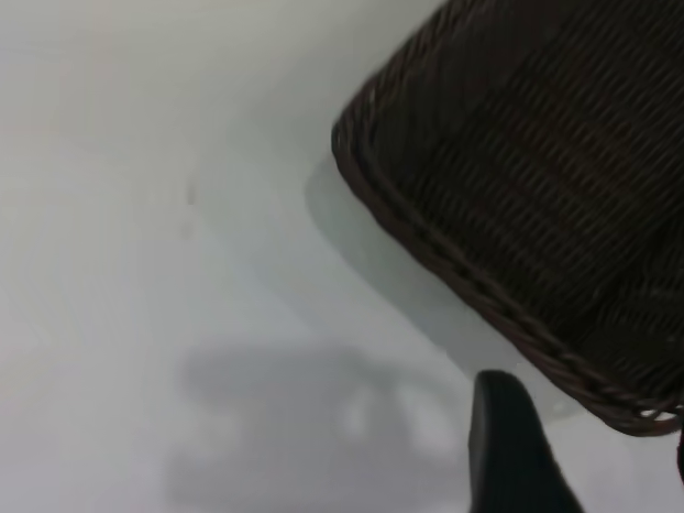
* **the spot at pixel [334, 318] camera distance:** 37 centimeters
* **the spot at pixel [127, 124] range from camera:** 39 centimeters
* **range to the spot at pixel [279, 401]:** 36 centimeters
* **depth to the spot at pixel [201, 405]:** 36 centimeters
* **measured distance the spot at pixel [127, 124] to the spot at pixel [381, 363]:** 20 centimeters
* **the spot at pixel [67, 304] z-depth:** 37 centimeters
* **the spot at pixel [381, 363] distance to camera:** 37 centimeters
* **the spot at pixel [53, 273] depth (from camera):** 37 centimeters
